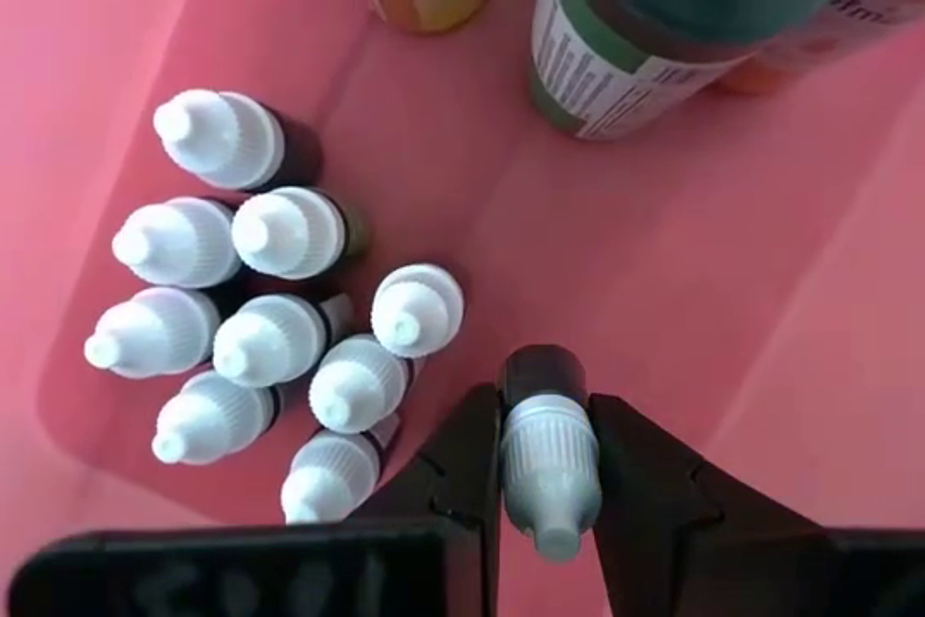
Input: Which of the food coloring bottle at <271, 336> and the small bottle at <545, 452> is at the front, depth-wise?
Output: small bottle
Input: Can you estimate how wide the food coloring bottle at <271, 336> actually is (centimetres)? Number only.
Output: 1.9
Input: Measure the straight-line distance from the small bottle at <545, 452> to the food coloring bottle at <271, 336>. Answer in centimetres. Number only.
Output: 6.4
